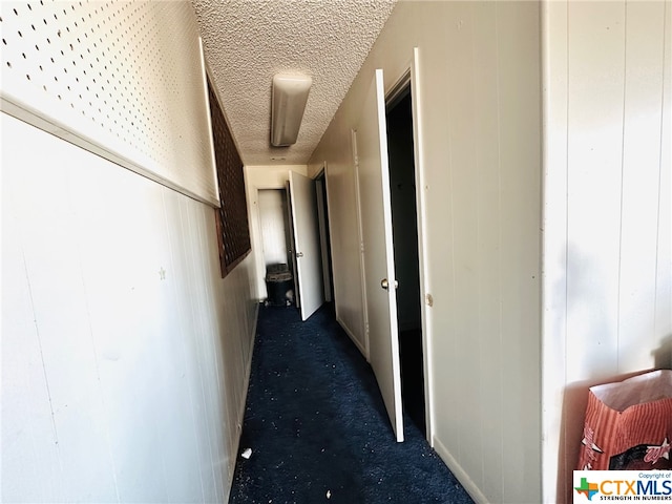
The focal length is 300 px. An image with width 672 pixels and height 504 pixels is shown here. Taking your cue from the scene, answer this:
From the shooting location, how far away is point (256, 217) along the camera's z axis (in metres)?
4.74

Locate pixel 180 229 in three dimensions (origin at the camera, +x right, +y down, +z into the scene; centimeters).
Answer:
(-58, -8, 109)

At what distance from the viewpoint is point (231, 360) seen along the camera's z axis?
72.6 inches

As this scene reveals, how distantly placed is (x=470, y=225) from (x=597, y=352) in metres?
0.58

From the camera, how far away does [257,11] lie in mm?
1501

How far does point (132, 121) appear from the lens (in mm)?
730

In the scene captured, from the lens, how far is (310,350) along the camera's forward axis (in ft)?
9.65

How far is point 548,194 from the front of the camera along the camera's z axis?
2.85 ft

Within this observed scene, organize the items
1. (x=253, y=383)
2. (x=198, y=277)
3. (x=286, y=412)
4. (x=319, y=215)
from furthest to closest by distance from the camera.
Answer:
(x=319, y=215)
(x=253, y=383)
(x=286, y=412)
(x=198, y=277)

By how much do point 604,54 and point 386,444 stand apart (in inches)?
75.5

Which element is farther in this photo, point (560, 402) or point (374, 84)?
point (374, 84)

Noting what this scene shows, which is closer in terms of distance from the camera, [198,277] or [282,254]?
[198,277]

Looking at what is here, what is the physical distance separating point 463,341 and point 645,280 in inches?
25.0

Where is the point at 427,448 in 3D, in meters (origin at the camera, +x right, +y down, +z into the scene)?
(0.51, 1.08, 1.63)

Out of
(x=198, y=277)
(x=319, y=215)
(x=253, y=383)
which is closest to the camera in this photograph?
(x=198, y=277)

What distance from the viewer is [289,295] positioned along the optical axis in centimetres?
459

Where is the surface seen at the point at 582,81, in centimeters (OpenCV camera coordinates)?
(71, -49, 86)

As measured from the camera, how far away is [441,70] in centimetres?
123

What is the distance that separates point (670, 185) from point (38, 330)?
5.24 ft

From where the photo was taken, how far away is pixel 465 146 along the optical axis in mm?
1150

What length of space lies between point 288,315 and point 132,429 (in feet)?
11.4

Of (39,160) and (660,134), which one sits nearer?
(39,160)

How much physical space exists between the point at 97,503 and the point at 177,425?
414 mm
